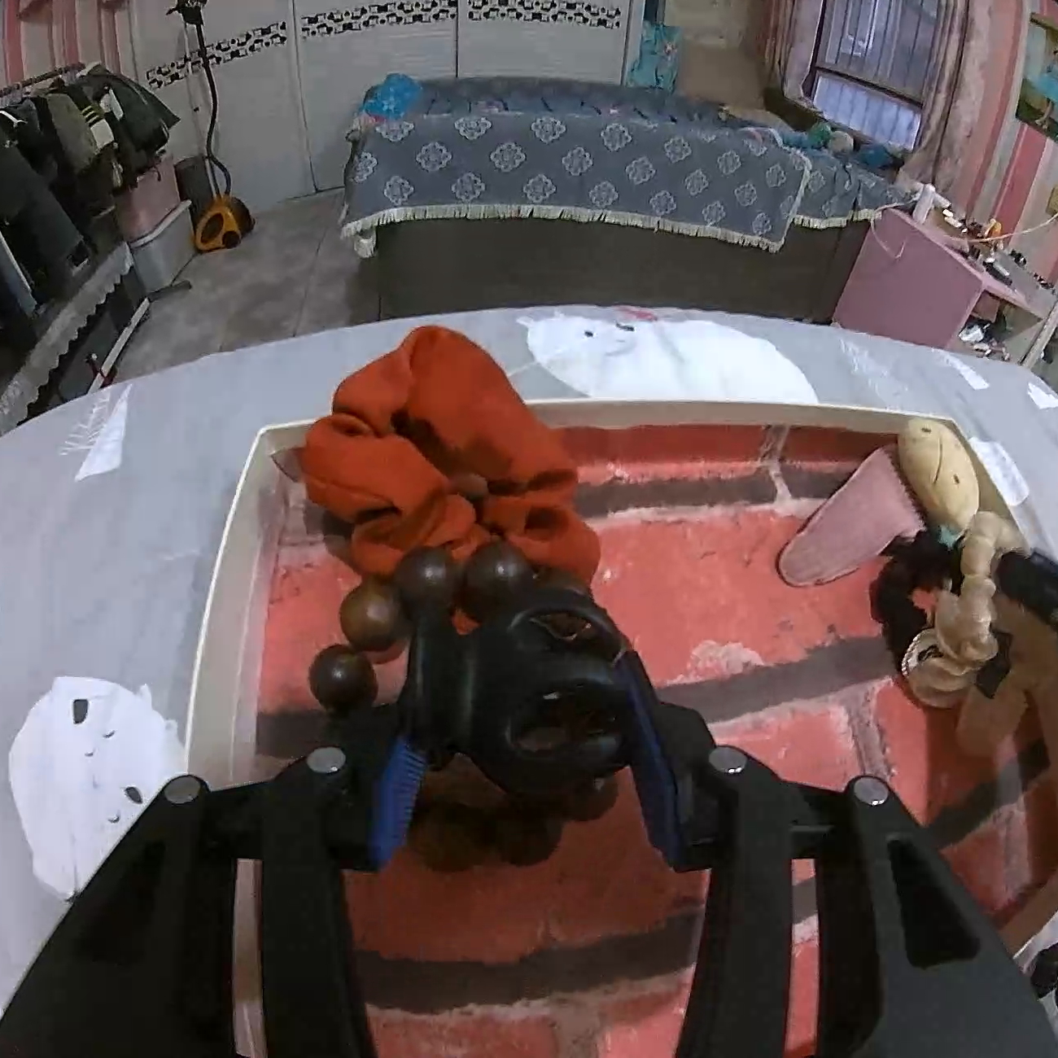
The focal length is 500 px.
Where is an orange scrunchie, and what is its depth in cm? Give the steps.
Location: (434, 409)
Edge pixels: (354, 561), (543, 425)
Size in the image = sqrt((543 - 354)^2 + (561 - 425)^2) = 233 px
Physical size ≈ 7.1 cm
Distance = focal length * physical size / size in the image = 500 * 7.1 / 233 = 15.2 cm
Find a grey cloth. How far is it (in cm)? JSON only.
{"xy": [474, 148], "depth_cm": 94.5}
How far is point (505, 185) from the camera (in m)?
1.045
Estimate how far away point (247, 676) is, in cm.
13.8
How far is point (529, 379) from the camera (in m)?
0.232
